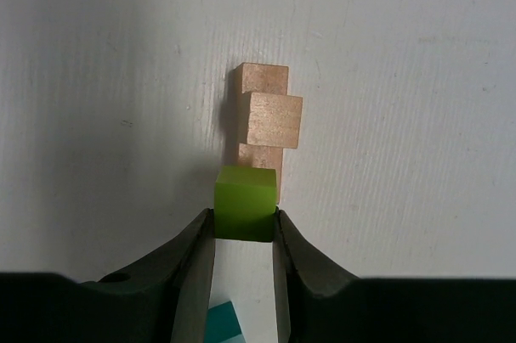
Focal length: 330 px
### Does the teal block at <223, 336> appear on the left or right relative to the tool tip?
I'd say left.

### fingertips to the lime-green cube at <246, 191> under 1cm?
no

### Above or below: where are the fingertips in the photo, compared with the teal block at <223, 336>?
The fingertips appear above the teal block at <223, 336> in the photo.

